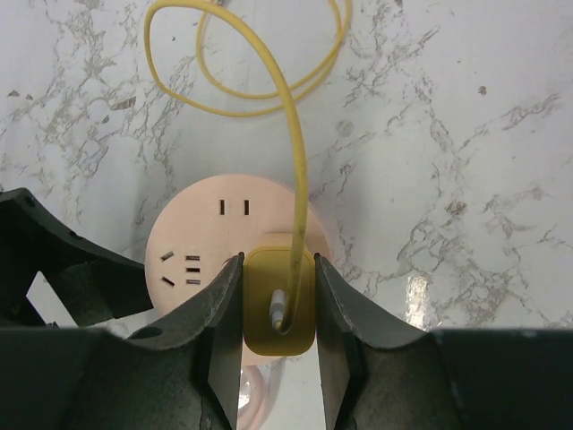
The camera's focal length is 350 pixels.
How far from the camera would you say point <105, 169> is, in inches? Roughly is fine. It's roughly 12 in from the lens.
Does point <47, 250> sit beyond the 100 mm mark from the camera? Yes.
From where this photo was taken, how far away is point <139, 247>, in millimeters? Estimated at 289 mm.
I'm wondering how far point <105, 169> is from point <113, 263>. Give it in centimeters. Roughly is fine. About 12 cm, straight-line.
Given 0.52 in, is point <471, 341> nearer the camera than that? No.
